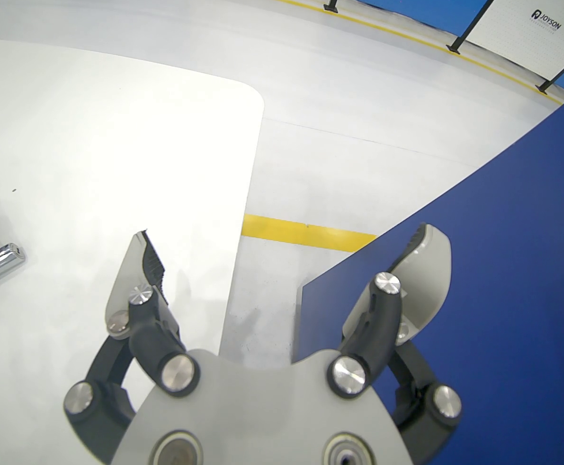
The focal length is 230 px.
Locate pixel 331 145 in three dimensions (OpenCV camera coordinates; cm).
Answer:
(26.5, -48.6, 124.4)

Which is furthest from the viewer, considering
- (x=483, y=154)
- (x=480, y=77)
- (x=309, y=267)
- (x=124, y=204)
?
(x=480, y=77)

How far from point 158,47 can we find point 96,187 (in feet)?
5.46

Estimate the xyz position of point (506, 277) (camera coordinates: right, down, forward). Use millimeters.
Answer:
(180, 36, 179)

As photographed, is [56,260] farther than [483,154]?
No

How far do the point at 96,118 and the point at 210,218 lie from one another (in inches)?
7.77

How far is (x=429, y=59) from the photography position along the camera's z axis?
6.583ft

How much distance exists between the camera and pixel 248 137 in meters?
0.29

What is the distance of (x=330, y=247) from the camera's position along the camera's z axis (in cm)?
101.0

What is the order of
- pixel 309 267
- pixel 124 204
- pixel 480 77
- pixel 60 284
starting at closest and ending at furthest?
1. pixel 60 284
2. pixel 124 204
3. pixel 309 267
4. pixel 480 77

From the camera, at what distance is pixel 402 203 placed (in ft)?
3.90

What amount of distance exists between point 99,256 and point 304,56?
6.327 feet

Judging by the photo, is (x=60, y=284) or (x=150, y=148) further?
(x=150, y=148)

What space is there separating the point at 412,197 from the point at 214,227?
4.162 ft

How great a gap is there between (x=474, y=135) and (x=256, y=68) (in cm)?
165.8

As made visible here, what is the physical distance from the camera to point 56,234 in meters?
0.19

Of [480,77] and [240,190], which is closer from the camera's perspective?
[240,190]

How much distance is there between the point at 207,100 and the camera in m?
0.30

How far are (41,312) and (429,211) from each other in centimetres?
40.5

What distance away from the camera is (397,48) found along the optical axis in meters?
1.96

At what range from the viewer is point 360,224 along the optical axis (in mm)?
1080

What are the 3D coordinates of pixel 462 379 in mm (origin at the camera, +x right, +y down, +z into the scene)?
(156, 128, 198)

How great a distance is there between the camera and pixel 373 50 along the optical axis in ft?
6.03
